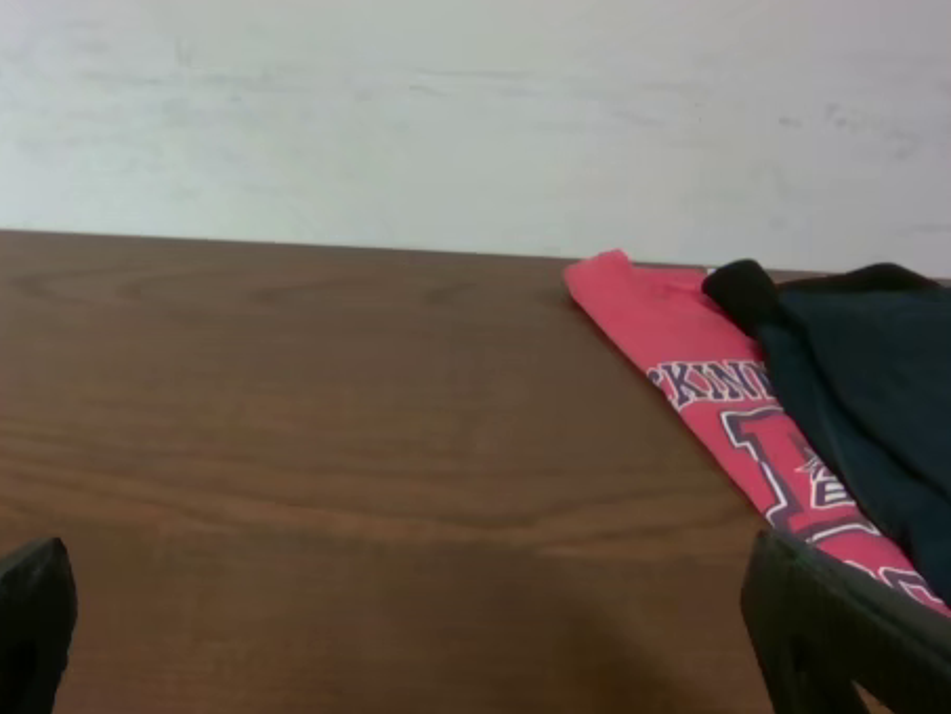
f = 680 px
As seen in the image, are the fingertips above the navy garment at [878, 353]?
No.
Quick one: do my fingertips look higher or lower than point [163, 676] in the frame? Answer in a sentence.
In the frame, the fingertips appear higher than point [163, 676].
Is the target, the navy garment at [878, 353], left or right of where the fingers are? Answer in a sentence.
The navy garment at [878, 353] is positioned to the gripper's right.
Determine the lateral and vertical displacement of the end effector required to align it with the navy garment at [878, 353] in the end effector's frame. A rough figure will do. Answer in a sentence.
The in-plane displacement from the gripper axis to the navy garment at [878, 353] amounts to 12 in to the right and 4 in down.
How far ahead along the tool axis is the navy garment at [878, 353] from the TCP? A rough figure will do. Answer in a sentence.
The forward offset of the navy garment at [878, 353] from the gripper's fingertips along the approach axis is 12 in.
